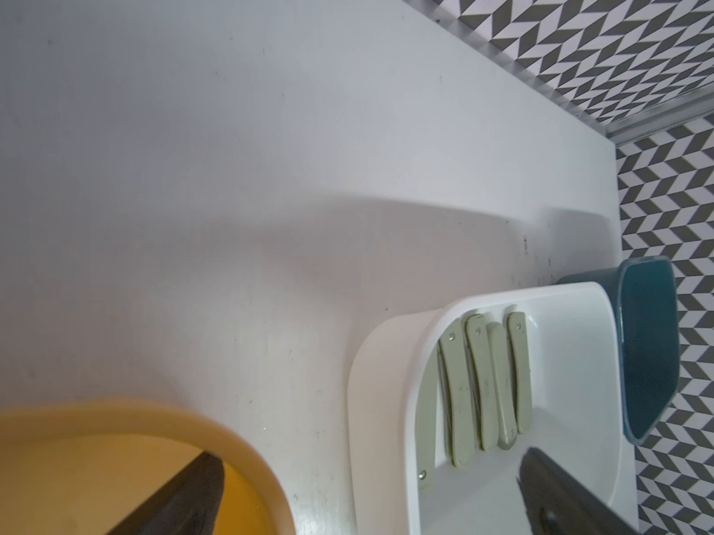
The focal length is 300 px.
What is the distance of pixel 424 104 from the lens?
0.24 m

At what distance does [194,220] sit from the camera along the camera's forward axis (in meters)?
0.14

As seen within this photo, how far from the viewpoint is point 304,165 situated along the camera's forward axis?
0.568ft

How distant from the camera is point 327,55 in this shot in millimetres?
190

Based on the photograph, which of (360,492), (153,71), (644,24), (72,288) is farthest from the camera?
(644,24)

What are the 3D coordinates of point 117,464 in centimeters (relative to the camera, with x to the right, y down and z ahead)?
(-9.0, 7.0, 10.8)

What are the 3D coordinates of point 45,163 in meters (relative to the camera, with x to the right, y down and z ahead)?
(-0.113, -0.035, 0.111)

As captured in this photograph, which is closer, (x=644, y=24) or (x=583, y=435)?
(x=583, y=435)

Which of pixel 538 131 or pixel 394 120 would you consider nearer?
pixel 394 120

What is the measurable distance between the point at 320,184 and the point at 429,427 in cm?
16.7

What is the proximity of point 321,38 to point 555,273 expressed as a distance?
1.086ft

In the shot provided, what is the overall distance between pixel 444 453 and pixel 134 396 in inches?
7.88

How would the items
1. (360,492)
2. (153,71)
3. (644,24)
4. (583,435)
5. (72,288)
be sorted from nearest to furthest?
(72,288), (153,71), (360,492), (583,435), (644,24)

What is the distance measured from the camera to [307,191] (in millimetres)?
172

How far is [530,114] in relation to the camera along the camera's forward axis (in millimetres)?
344

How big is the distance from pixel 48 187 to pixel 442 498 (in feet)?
0.89

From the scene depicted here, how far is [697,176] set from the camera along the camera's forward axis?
0.48 meters

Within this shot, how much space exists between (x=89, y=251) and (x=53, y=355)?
0.120ft

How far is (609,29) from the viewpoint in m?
0.32

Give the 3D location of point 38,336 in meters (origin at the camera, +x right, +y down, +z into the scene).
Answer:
(-0.111, 0.023, 0.104)

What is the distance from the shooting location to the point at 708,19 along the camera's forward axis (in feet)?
1.04

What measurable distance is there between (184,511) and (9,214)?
11.1 cm
